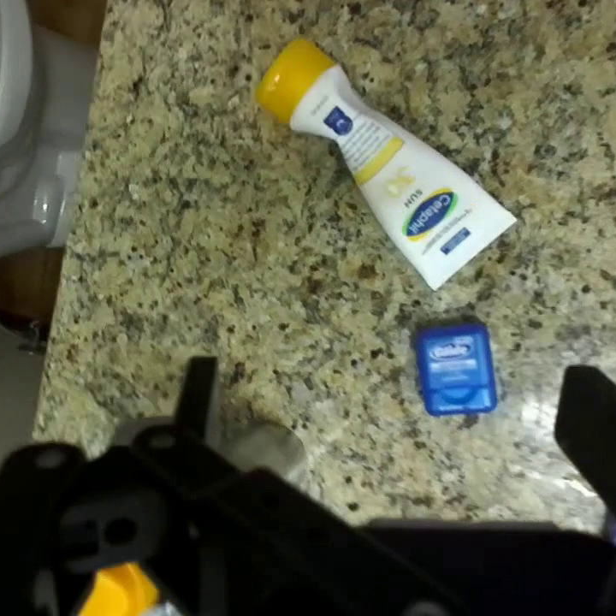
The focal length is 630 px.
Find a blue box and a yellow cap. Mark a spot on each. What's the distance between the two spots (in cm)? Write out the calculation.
Blue box: at (452, 345), depth ~ 35.9 cm
Yellow cap: at (299, 65), depth ~ 35.1 cm
Gap in the image plane ~ 17.9 cm
Depth gap = 35.9 - 35.1 = 0.8 cm
Total distance = sqrt(gap in the image plane**2 + depth gap**2) = sqrt(17.9**2 + 0.8**2) = 17.9 cm
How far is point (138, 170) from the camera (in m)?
0.444
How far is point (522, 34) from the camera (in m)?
0.352
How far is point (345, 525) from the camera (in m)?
0.087
